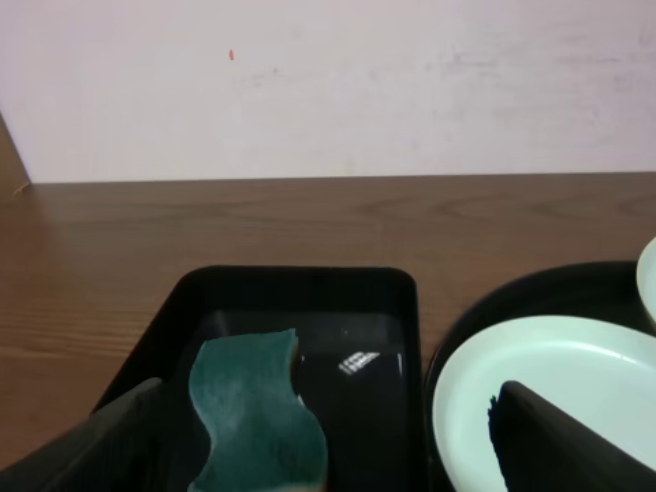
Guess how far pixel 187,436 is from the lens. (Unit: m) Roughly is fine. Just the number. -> 0.28
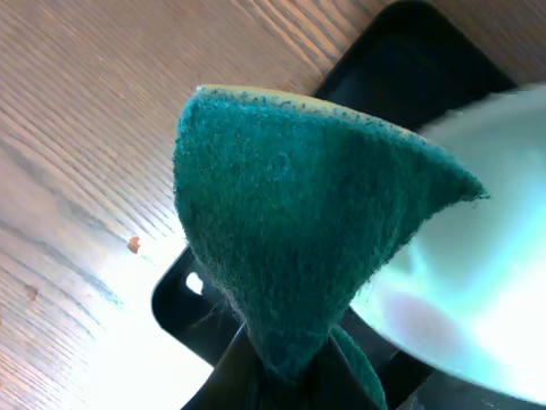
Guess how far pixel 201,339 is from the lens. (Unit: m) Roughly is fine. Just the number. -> 0.27
